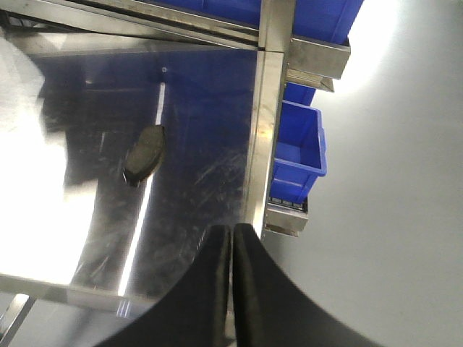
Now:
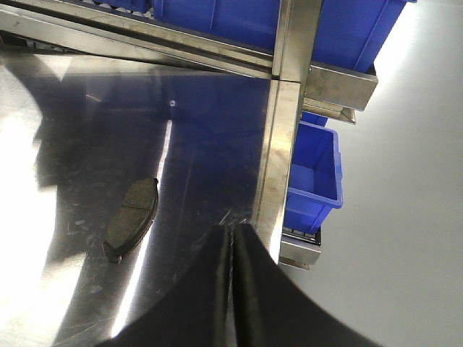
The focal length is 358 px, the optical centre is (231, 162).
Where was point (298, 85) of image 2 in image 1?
[281, 55]
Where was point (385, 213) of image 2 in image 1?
[367, 187]
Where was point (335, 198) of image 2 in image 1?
[319, 167]
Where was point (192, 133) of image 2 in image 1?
[191, 93]
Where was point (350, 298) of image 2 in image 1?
[336, 262]
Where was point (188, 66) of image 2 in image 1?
[182, 41]
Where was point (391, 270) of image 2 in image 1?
[373, 237]
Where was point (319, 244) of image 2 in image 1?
[306, 212]
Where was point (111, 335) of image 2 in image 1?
[138, 232]
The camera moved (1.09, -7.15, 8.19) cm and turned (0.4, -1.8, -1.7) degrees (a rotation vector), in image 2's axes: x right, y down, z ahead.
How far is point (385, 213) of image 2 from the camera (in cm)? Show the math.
Match in image 1: (367, 187)
Lens distortion: small
Without the rotation = (367, 187) rotated by (-0.4, 1.8, 1.7) degrees = (379, 194)
Disparity in y = 194 - 213 = -19 px
Pixels from centre = 194 - 162 = 32 px
Depth = (focal length * move down - pixels from centre * move ahead) / disparity = (358 * (-7.15) - 32 * 8.19) / (-19) = (-2559.7 - 262.08) / (-19) = -2821.78 / (-19) = 148.5 cm
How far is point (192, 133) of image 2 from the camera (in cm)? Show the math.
Match in image 1: (191, 93)
Lens distortion: small
Without the rotation = (191, 93) rotated by (-0.4, 1.8, 1.7) degrees = (204, 95)
Disparity in y = 95 - 133 = -38 px
Pixels from centre = 95 - 162 = -67 px
Depth = (focal length * move down - pixels from centre * move ahead) / disparity = (358 * (-7.15) - (-67) * 8.19) / (-38) = (-2559.7 - (-548.73)) / (-38) = -2010.97 / (-38) = 52.9 cm
